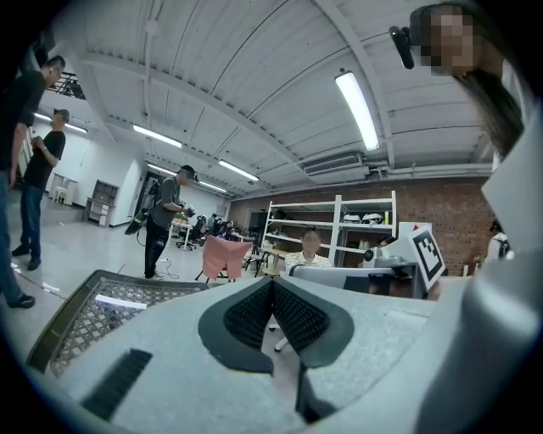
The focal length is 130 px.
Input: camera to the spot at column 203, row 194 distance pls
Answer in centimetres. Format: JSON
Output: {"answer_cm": 545.6}
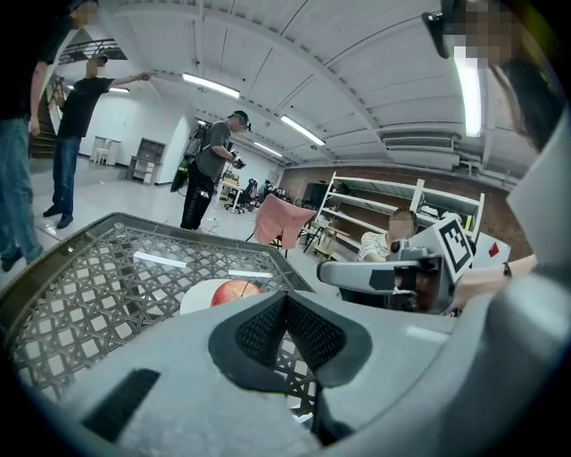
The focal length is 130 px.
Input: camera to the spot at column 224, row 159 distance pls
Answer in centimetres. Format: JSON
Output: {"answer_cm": 133.6}
